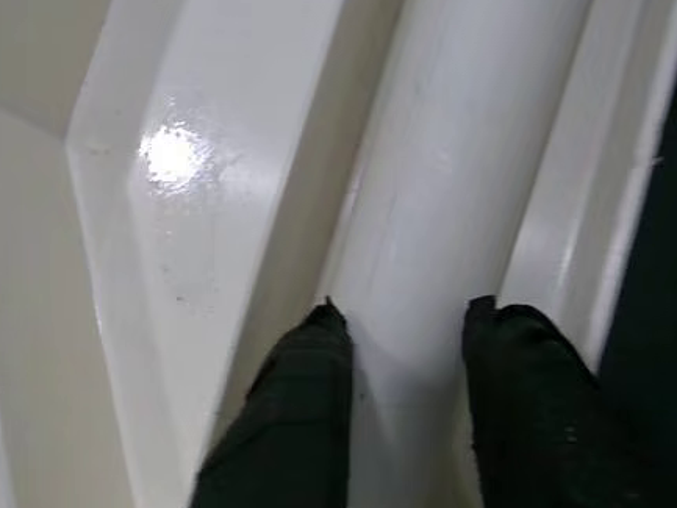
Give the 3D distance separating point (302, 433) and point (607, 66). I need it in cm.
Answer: 9.0
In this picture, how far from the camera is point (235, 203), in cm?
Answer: 13.4
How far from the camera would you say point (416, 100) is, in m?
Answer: 0.113
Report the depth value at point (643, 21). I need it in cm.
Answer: 11.6
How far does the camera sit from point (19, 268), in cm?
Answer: 13.2
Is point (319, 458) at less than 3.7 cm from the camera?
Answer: no
